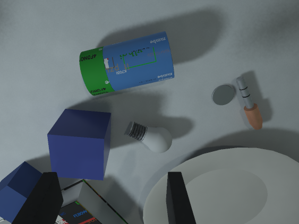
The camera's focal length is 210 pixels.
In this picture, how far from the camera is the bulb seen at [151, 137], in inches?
7

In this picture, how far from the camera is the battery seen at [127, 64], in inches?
5

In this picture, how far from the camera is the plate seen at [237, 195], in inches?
9

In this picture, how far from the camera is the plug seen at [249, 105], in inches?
7

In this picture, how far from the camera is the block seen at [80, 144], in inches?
6

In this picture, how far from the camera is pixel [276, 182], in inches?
9

